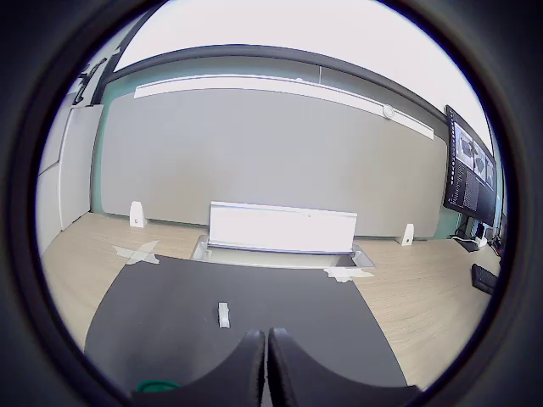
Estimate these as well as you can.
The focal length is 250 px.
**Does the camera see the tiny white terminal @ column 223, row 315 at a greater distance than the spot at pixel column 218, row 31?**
No

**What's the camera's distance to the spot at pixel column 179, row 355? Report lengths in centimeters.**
18.0

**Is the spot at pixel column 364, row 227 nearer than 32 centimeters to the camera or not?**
No

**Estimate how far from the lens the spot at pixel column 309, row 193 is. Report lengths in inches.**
19.7

